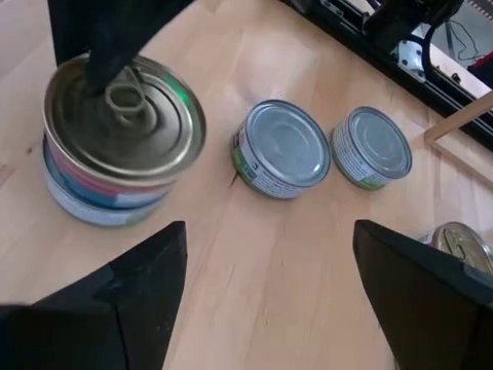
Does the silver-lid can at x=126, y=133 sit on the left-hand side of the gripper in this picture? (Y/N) Y
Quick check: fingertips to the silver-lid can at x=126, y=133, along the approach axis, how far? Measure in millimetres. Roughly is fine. About 77 millimetres, forward only.
